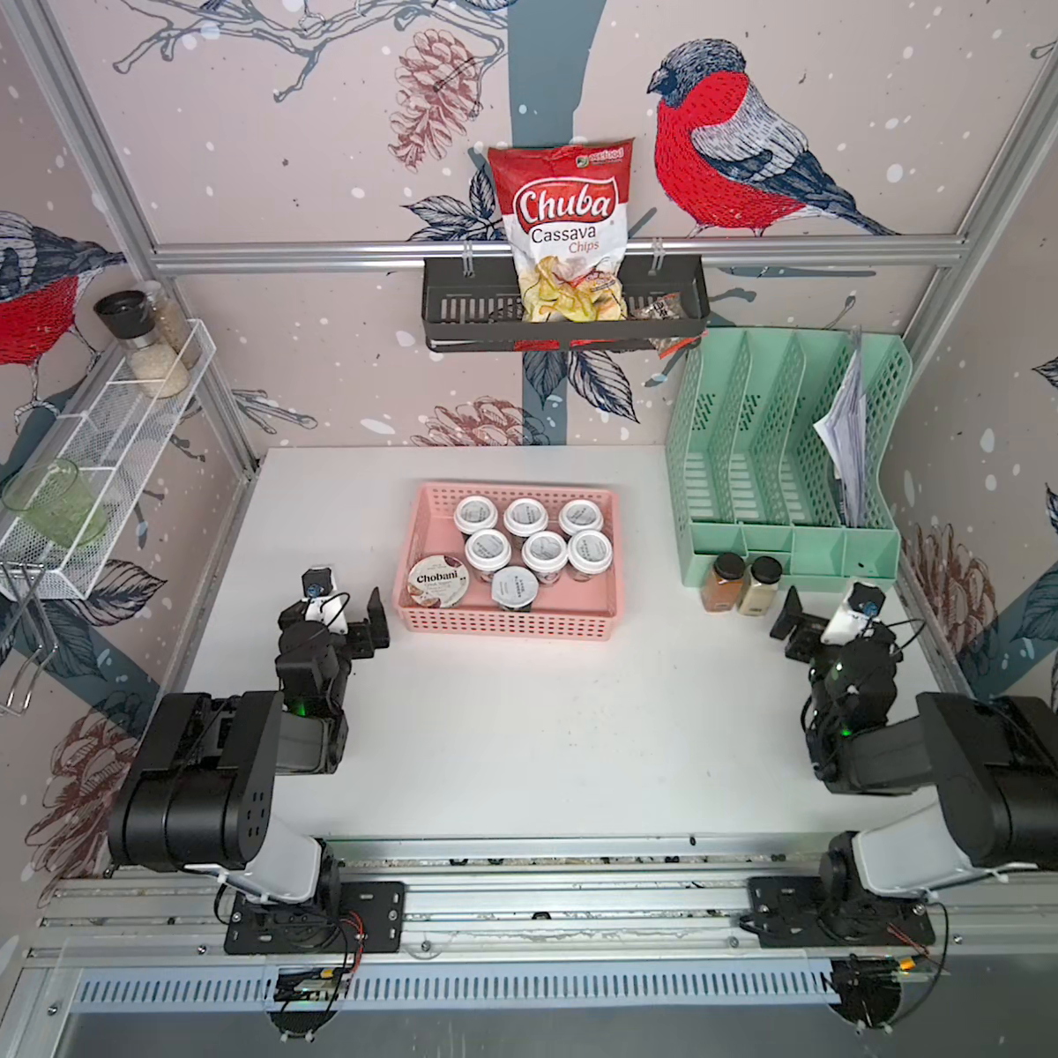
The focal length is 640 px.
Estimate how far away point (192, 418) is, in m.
1.108
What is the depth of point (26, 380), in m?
0.760
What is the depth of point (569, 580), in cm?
104.8
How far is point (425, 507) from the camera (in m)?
1.100
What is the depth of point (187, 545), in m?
1.162
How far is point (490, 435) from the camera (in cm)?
125.2
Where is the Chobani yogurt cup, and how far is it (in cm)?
(438, 581), 99.4 cm
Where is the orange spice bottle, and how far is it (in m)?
(716, 596), 0.977 m
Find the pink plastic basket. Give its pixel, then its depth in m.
(486, 559), 0.997 m
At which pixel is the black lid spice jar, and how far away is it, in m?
(130, 314), 0.796 m
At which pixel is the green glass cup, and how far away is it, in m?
(53, 494), 0.703 m
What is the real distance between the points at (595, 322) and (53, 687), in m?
0.836
